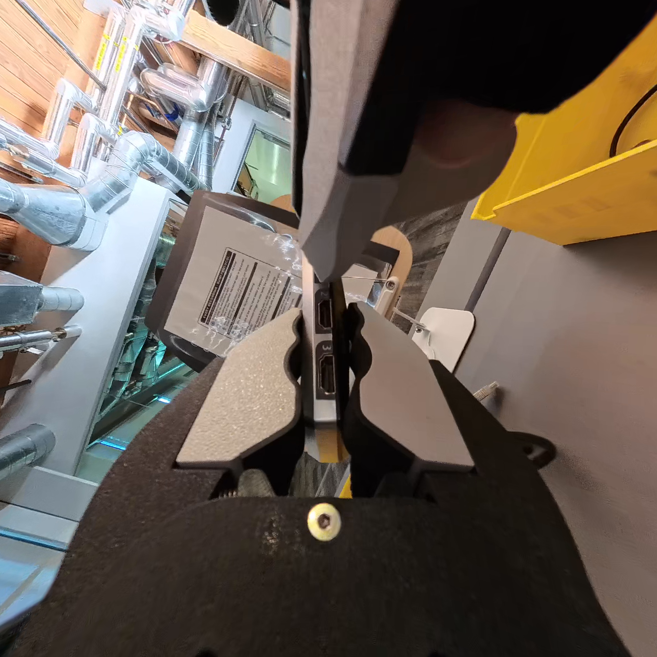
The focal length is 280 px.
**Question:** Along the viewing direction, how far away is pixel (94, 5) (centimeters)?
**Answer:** roughly 222.5 centimeters

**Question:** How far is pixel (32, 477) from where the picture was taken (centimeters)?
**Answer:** roughly 255.2 centimeters

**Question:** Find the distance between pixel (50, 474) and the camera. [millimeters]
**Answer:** roughly 2567 millimeters

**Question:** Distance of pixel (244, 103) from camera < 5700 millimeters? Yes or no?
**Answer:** yes

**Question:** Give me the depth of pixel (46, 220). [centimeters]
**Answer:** roughly 196.4 centimeters

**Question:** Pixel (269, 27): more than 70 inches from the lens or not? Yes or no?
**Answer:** yes

